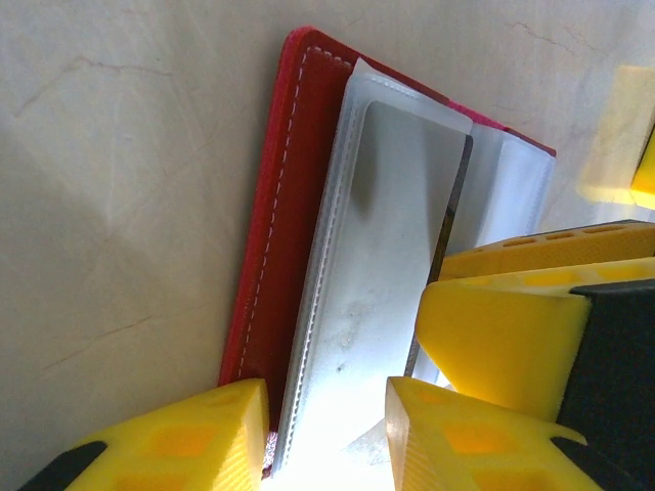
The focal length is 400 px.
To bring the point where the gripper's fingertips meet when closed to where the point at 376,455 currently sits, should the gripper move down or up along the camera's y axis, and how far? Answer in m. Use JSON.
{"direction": "down", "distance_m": 0.045}

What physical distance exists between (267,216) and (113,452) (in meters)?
0.05

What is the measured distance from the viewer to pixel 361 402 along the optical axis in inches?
4.68

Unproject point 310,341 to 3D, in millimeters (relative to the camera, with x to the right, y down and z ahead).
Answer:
(-3, 21, 92)

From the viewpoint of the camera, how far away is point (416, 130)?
95 mm

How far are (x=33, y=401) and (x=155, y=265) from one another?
1.07 inches

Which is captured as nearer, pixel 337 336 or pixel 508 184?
pixel 337 336

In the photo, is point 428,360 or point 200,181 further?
point 428,360

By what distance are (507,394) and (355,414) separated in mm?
54

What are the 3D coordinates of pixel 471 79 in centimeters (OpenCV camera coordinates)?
(4.6, -5.2, 12.3)

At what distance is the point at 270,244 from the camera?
8.0cm

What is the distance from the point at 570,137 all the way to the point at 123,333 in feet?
0.74

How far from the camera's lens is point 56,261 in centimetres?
5.8

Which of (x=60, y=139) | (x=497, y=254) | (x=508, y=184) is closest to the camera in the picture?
(x=60, y=139)

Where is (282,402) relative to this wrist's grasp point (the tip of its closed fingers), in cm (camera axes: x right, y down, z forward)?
(-1.0, 0.2, 0.3)

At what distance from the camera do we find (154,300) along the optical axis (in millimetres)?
71

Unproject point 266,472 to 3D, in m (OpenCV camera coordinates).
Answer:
(-0.014, 0.057, 0.100)

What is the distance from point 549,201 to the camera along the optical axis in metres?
0.21

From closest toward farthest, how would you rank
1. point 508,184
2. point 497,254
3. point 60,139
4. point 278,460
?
point 60,139 < point 278,460 < point 497,254 < point 508,184

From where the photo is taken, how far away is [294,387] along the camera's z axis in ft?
0.30

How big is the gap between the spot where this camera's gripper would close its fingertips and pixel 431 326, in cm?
3.0

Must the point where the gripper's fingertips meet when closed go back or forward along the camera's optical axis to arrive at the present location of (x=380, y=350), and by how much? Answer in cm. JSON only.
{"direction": "forward", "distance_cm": 2.4}

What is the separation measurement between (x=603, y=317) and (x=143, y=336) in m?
0.08

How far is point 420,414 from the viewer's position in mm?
71

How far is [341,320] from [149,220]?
51 millimetres

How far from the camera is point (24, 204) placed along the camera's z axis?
5.3 centimetres
